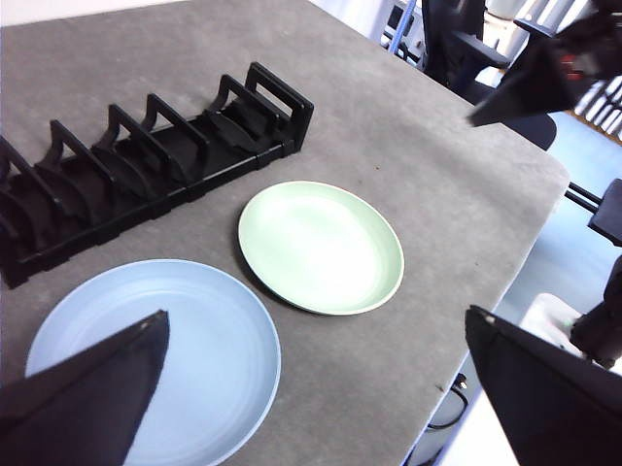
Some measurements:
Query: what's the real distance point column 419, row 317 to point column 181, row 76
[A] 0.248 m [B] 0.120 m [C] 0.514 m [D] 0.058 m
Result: [C] 0.514 m
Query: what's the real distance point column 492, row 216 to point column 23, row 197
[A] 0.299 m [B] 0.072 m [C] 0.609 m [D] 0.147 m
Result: [C] 0.609 m
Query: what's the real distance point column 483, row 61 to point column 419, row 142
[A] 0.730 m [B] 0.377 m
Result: [A] 0.730 m
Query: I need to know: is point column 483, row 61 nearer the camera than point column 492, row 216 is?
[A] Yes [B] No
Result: [B] No
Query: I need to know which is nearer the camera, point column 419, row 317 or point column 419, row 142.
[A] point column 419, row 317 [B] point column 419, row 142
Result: [A] point column 419, row 317
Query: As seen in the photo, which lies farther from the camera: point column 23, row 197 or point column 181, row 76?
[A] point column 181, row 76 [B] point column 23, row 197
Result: [A] point column 181, row 76
